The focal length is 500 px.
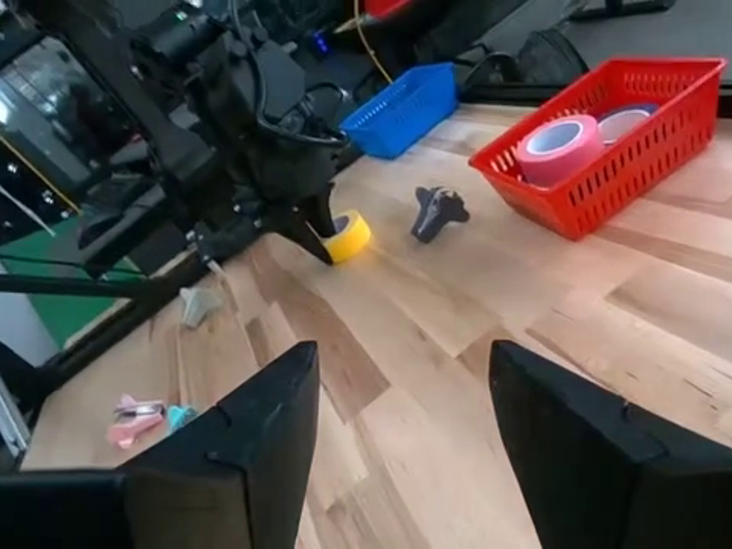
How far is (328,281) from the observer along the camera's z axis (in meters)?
0.511

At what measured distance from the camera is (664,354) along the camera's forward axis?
0.256m

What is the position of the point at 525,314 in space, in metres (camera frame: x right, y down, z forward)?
(0.106, 0.027, 0.329)

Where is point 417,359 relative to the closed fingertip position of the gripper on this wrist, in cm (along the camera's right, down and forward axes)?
(2.7, 4.1, 24.5)

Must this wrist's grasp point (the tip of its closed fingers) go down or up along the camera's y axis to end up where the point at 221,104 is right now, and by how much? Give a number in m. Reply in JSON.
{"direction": "up", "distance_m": 0.161}

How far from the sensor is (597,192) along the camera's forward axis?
33.5cm

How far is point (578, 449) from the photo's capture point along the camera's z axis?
0.234ft

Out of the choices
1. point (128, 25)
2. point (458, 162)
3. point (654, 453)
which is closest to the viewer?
point (654, 453)

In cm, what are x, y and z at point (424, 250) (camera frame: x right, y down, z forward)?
(5.4, -2.2, 45.9)

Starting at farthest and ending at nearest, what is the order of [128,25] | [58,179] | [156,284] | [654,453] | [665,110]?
[58,179] → [156,284] → [128,25] → [665,110] → [654,453]

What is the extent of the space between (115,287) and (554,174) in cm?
61.0

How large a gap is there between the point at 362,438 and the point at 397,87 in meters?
0.575

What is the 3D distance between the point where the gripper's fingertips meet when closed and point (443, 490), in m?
0.187

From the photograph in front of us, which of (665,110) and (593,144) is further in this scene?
(593,144)

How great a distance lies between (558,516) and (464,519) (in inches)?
7.49

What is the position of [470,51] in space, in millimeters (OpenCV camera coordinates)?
(861, -1842, 4088)

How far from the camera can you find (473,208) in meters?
0.468

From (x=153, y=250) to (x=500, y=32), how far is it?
148.44 inches

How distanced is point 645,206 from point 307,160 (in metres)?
0.273

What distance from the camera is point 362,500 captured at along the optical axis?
289 millimetres

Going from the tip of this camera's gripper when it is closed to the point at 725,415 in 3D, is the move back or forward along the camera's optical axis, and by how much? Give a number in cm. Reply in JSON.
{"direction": "forward", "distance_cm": 11.0}

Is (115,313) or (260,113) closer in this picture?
(260,113)

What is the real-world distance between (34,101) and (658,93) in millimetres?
3827

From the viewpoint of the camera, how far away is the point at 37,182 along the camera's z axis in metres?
3.362

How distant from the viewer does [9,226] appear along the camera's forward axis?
3.410 m

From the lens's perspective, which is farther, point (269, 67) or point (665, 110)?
point (269, 67)

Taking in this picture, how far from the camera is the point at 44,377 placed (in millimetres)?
702
